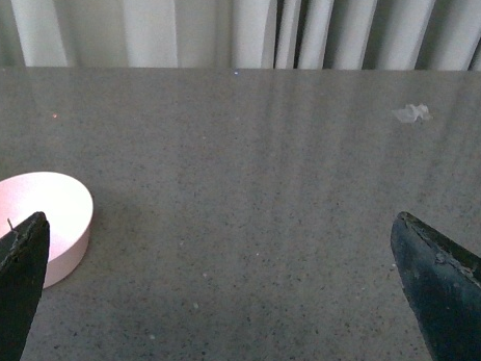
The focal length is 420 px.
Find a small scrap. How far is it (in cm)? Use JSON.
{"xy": [411, 113], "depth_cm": 58.9}
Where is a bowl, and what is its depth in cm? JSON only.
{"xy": [67, 206], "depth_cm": 40.7}
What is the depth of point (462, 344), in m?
0.078
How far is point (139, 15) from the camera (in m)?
0.674
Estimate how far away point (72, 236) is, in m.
0.389
